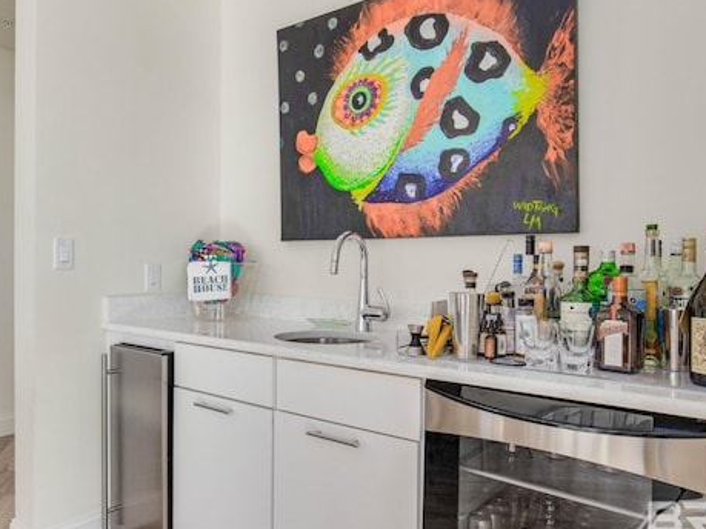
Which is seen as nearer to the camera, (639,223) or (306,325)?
(639,223)

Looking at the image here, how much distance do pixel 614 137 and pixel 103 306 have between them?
75.7 inches

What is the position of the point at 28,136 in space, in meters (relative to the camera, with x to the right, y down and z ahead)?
(-1.21, -0.48, 1.99)

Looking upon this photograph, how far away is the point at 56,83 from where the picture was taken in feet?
6.69

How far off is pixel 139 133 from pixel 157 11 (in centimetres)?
57

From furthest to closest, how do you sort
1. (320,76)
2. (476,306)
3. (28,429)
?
(320,76), (28,429), (476,306)

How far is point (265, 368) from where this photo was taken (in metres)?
1.67

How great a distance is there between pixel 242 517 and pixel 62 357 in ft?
3.08

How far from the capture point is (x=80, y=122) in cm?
212

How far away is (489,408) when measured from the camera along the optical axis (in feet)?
4.16

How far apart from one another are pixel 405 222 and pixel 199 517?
1275 millimetres

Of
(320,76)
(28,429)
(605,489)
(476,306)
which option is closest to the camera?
(605,489)

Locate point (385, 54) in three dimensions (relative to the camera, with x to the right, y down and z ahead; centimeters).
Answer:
(12, -80, 216)

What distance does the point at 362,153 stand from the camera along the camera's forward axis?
87.5 inches

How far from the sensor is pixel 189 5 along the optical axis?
2.59 metres

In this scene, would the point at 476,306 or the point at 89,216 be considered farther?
the point at 89,216

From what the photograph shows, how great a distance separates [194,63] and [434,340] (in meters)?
1.88

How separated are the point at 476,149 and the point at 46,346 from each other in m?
1.71

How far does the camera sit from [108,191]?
2.22m

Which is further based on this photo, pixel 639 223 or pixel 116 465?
pixel 116 465

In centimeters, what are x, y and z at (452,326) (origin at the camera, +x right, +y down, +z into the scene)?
(26, 17, 151)

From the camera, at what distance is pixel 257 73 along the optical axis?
2.60 meters

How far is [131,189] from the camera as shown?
90.9 inches
